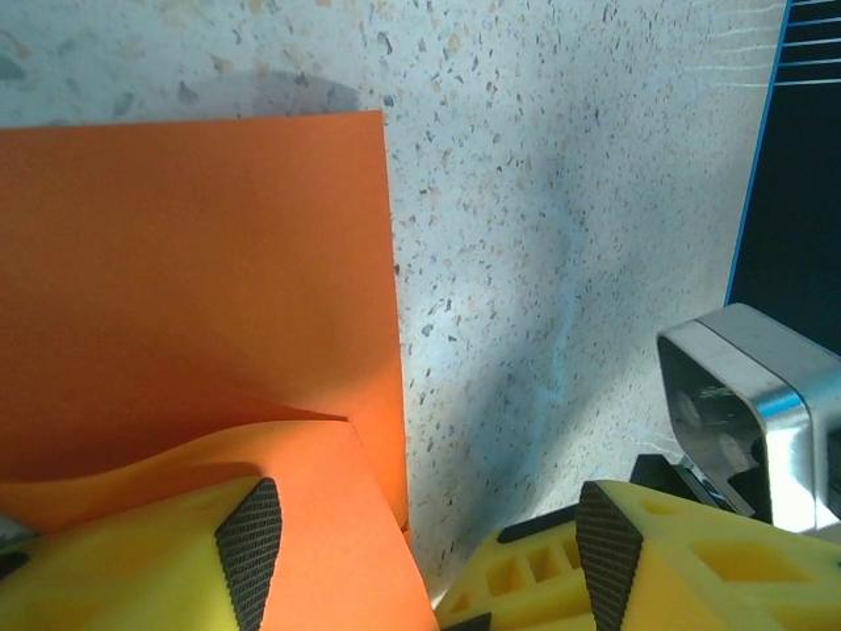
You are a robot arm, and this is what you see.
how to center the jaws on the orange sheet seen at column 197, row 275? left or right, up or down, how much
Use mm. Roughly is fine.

Left by 34 millimeters, up by 44 millimeters.

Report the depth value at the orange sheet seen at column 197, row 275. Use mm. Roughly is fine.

74 millimeters.

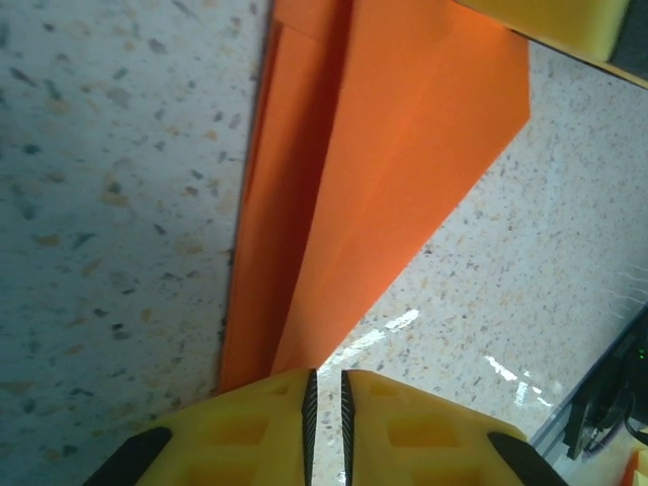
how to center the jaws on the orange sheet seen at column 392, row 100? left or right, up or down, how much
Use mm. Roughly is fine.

Right by 15 millimeters, up by 60 millimeters.

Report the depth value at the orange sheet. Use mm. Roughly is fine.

95 millimeters.

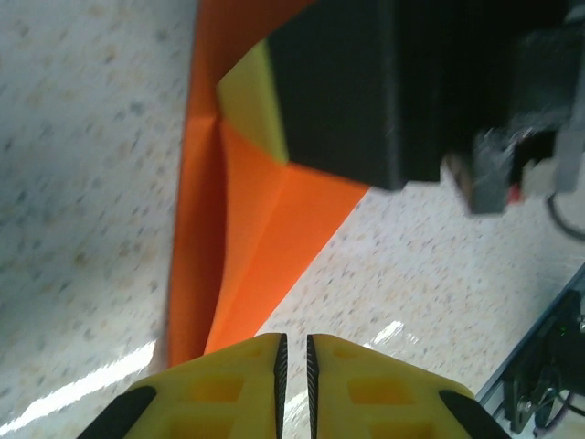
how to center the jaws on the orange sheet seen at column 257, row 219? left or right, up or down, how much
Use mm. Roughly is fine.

Left by 17 millimeters, up by 6 millimeters.

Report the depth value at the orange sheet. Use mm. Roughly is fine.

147 millimeters.

